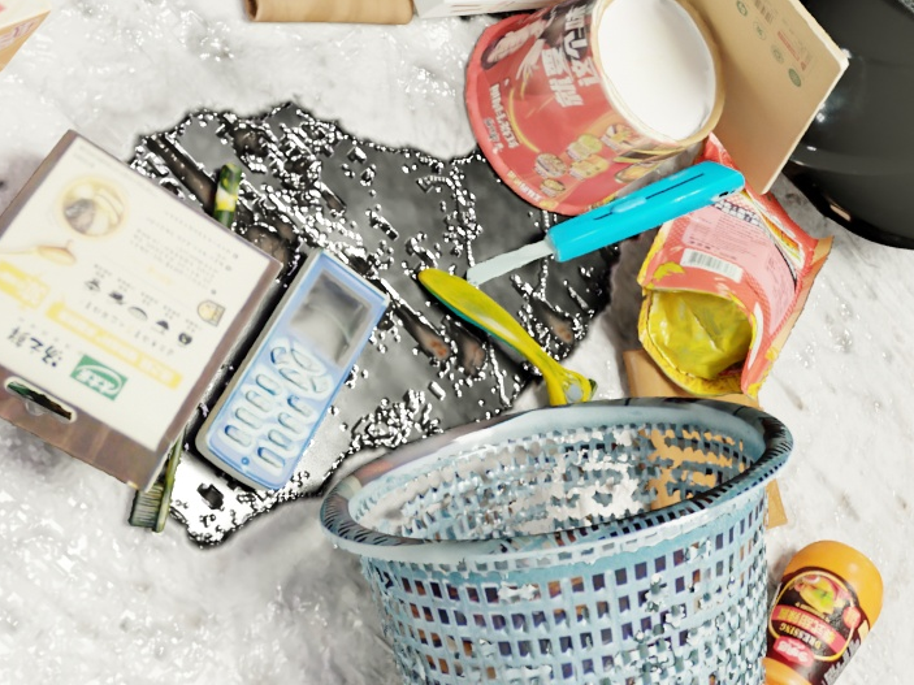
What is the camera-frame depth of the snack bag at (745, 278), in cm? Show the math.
Edge pixels: (772, 194), (672, 381)
Actual size across the view ≈ 14.3 cm
Size in the image = √((772 - 672)² + (381 - 194)²) = 212 px
Focal length ≈ 1190 px
Depth = focal length × actual size / size in the image = 1190 × 14.3 / 212 = 80.3 cm
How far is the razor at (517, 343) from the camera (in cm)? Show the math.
Edge pixels: (421, 269), (582, 401)
Actual size across the view ≈ 12.1 cm
Size in the image = √((582 - 421)² + (401 - 269)²) = 208 px
Depth = focal length × actual size / size in the image = 1190 × 12.1 / 208 = 69.2 cm
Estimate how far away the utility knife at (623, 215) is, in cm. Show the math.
Edge pixels: (468, 281), (736, 170)
Actual size across the view ≈ 18.1 cm
Size in the image = √((736 - 468)² + (281 - 170)²) = 290 px
Depth = focal length × actual size / size in the image = 1190 × 18.1 / 290 = 74.3 cm
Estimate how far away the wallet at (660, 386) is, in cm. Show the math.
Edge pixels: (622, 352), (785, 507)
Actual size across the view ≈ 14.6 cm
Size in the image = √((785 - 622)² + (507 - 352)²) = 225 px
Depth = focal length × actual size / size in the image = 1190 × 14.6 / 225 = 77.2 cm
